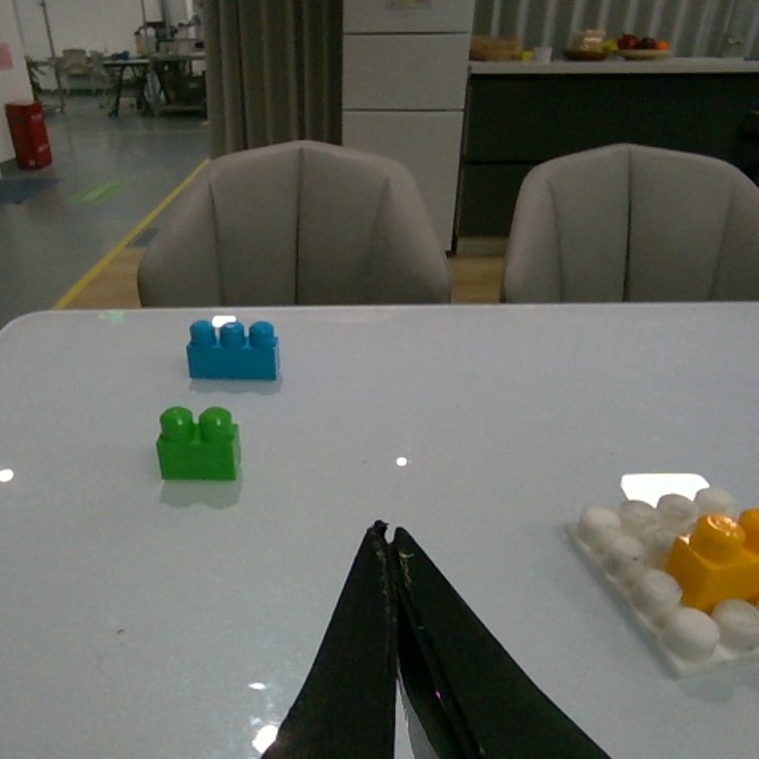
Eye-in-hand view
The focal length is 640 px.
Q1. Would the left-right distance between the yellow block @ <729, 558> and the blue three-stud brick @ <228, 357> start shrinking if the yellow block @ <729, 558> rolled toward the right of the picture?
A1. No

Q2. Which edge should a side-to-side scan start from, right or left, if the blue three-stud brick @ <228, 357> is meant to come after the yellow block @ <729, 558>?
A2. Right

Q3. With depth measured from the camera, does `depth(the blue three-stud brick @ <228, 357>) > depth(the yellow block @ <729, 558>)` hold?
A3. Yes

